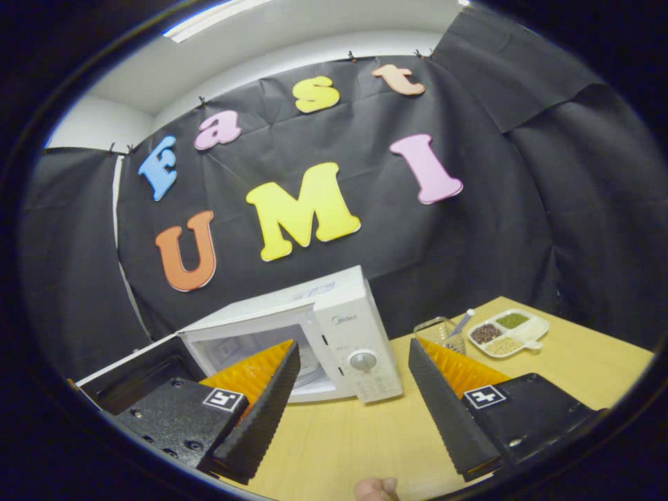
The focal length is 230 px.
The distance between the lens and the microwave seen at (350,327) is 31.2 cm.
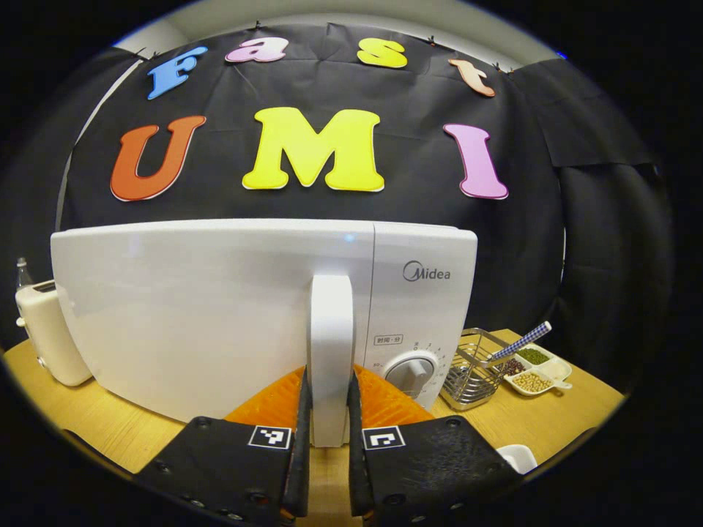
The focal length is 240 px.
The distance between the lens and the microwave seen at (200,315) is 11.6 cm.
